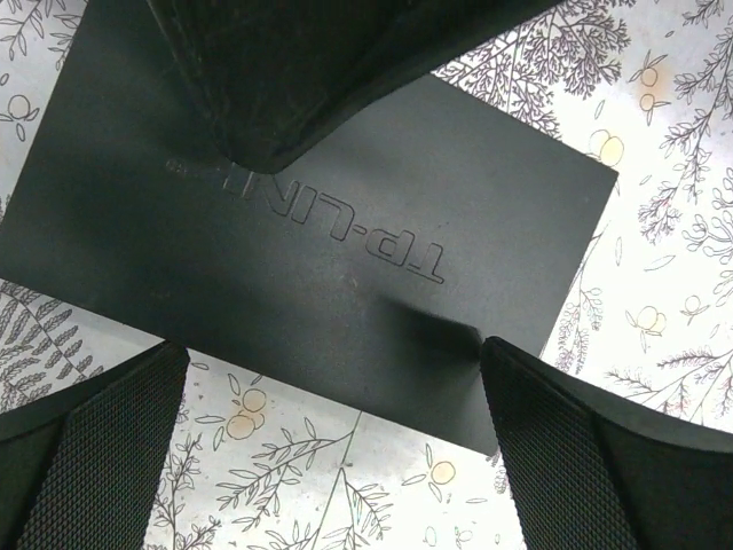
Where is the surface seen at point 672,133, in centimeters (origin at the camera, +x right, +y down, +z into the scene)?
(11.5, -5.3, 19.0)

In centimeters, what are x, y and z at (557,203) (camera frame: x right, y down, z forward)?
(5.8, -2.2, 15.4)

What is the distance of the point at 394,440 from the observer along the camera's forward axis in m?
0.179

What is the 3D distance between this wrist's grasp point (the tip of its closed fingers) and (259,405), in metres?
0.041

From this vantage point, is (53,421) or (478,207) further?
(478,207)

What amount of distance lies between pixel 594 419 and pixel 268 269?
0.089 m

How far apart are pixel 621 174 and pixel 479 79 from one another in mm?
65

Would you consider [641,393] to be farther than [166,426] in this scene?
Yes

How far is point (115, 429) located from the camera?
3.80 inches

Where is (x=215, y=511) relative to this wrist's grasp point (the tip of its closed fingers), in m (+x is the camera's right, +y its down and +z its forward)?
(-0.043, 0.062, 0.019)

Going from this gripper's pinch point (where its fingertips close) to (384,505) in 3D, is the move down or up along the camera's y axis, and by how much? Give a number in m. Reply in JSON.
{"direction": "down", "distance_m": 0.065}

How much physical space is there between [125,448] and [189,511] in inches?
3.12

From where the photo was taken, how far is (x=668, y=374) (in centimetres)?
20.1

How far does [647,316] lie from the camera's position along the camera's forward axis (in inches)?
7.71

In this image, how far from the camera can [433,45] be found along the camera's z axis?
0.202 feet

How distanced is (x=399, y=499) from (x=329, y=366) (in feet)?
0.234

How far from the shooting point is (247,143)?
8.5 centimetres

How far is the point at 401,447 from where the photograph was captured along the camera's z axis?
0.180 metres

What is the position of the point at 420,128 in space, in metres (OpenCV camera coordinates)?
(0.015, -0.042, 0.143)

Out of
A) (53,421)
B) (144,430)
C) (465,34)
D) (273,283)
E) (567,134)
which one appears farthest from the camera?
(567,134)

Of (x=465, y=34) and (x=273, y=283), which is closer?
(x=465, y=34)

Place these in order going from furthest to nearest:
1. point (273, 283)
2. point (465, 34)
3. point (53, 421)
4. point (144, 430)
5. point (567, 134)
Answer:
1. point (567, 134)
2. point (273, 283)
3. point (144, 430)
4. point (53, 421)
5. point (465, 34)

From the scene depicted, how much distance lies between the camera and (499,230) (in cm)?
15.1

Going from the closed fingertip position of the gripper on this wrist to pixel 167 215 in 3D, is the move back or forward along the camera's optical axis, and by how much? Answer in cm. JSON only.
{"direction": "back", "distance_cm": 1.8}

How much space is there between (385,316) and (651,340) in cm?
11.9

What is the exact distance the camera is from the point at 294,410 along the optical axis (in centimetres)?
17.0

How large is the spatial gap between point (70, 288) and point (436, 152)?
0.356ft
